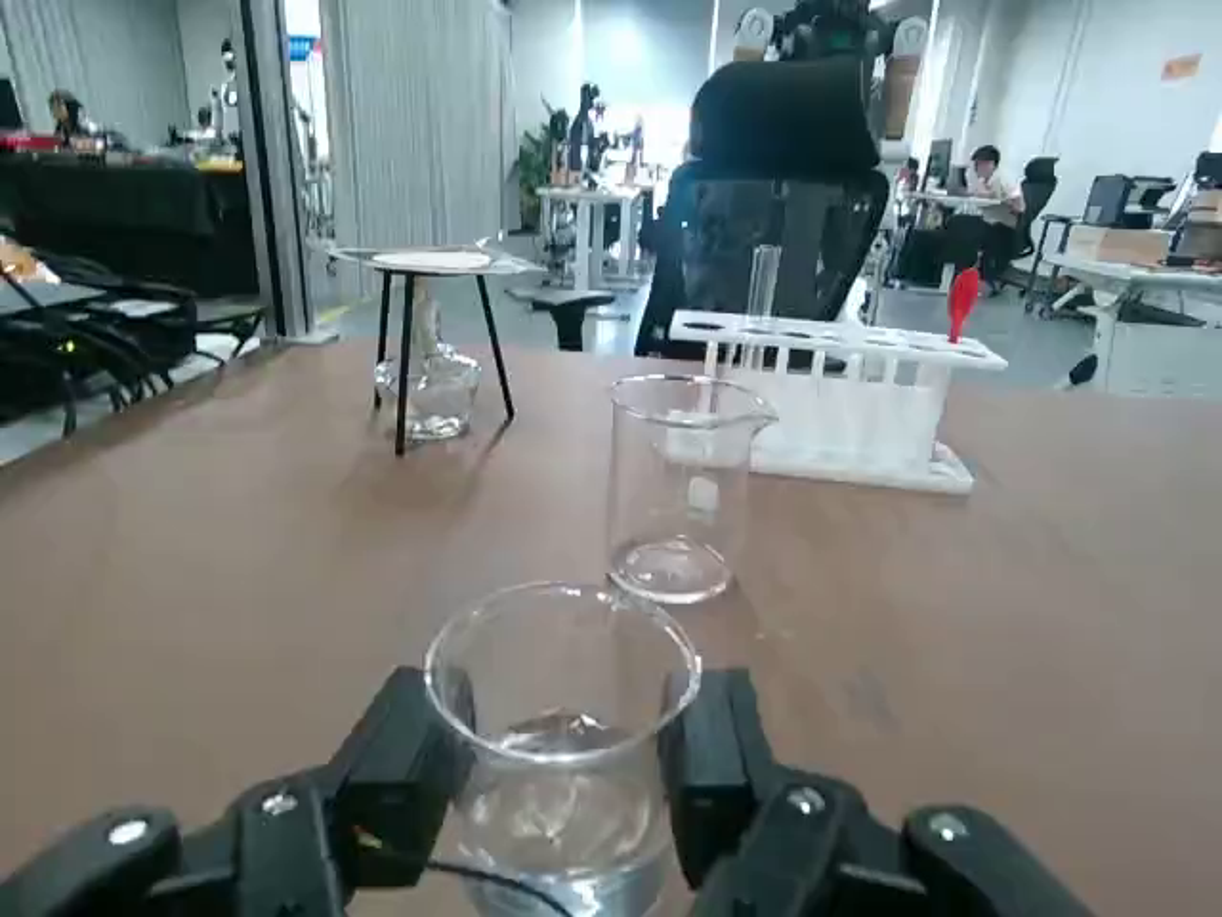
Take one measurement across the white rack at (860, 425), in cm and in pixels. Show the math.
Physical size ≈ 11.0 cm
Opposite edges: (824, 477), (841, 323)
Apparent size = √((841 − 824)² + (477 − 323)²) = 155 px
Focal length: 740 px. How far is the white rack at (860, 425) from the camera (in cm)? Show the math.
Distance = focal length × physical size / apparent size = 740 × 11.0 / 155 = 52.5 cm
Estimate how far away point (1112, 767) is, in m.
0.280
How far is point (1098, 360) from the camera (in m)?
2.291
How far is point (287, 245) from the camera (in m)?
0.758
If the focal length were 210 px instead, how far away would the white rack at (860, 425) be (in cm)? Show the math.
Distance = focal length × physical size / apparent size = 210 × 11.0 / 155 = 14.9 cm
